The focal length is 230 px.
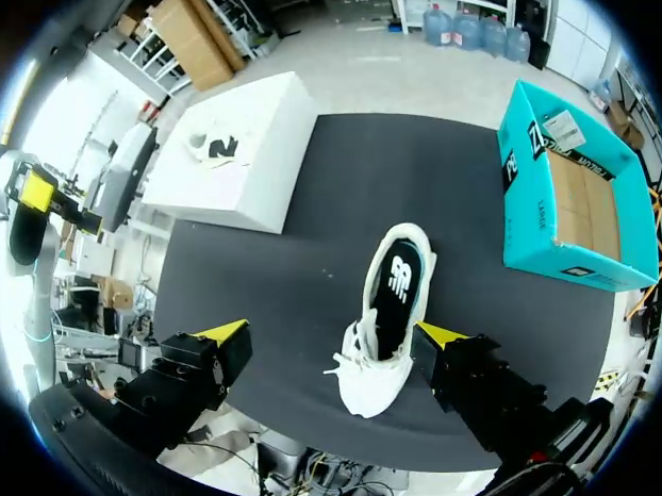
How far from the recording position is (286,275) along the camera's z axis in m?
0.402

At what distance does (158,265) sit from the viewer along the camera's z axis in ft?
5.548

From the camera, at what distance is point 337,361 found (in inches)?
13.39

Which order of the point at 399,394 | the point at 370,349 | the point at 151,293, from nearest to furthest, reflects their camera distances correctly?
the point at 370,349 → the point at 399,394 → the point at 151,293

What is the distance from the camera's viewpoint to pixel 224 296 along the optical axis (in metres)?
0.438

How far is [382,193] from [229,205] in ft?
0.835

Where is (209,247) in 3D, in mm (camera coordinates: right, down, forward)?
(-289, -1, 481)

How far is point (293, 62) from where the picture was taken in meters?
1.878

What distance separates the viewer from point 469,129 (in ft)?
1.163

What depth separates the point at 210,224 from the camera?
0.498m

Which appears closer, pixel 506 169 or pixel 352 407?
pixel 352 407

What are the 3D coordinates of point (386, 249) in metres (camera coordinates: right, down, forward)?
(0.071, 0.002, 0.280)

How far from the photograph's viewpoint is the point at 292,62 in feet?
6.173

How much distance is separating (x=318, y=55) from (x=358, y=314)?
260.5 centimetres

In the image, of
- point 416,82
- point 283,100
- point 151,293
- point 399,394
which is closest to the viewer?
point 399,394

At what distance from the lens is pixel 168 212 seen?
45.9cm

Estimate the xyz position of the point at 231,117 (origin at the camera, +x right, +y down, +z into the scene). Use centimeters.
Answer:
(-22.6, -29.5, 41.4)

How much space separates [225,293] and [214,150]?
34.6 centimetres

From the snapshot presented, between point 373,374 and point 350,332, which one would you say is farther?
point 350,332

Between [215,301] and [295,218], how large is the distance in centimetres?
25.7

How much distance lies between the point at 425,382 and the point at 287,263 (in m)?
0.318

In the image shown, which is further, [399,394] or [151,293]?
[151,293]

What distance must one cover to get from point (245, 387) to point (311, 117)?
598 mm
